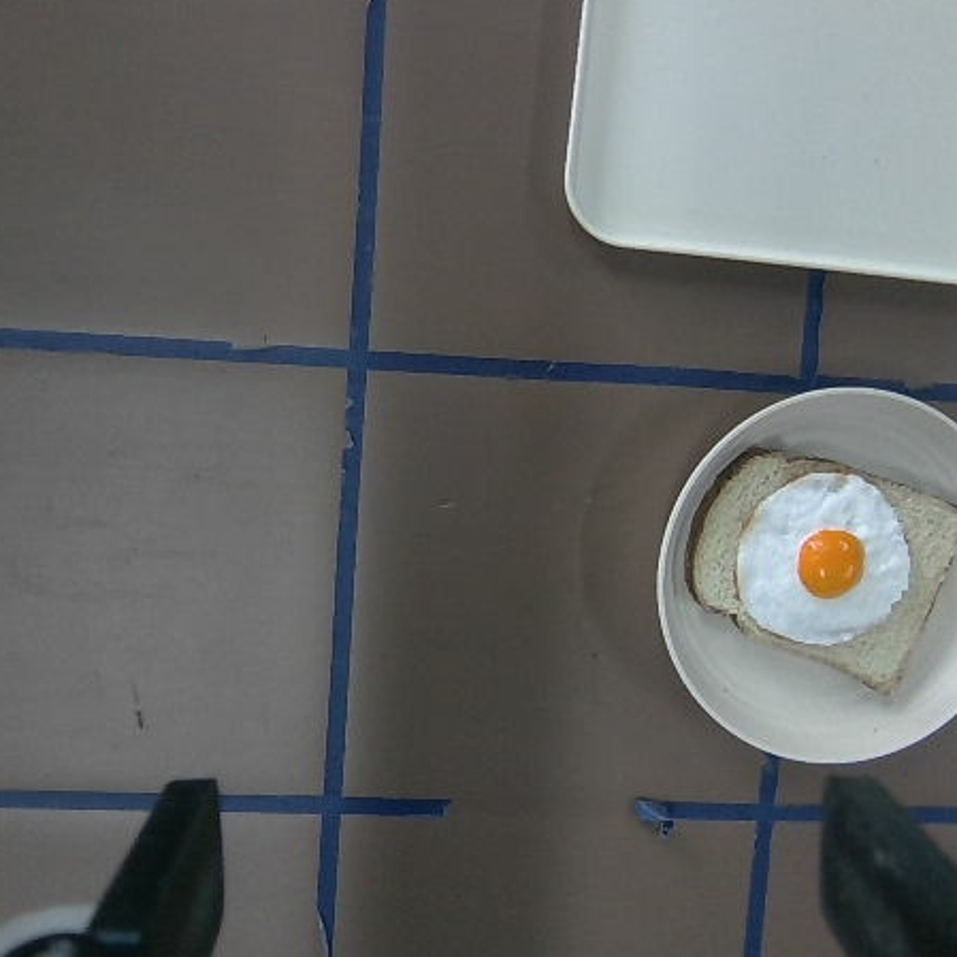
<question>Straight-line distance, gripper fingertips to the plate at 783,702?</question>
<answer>It's 42.3 centimetres.</answer>
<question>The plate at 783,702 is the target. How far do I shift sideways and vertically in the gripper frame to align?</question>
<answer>The gripper should go 17.6 centimetres to the right and 12.0 centimetres down.</answer>
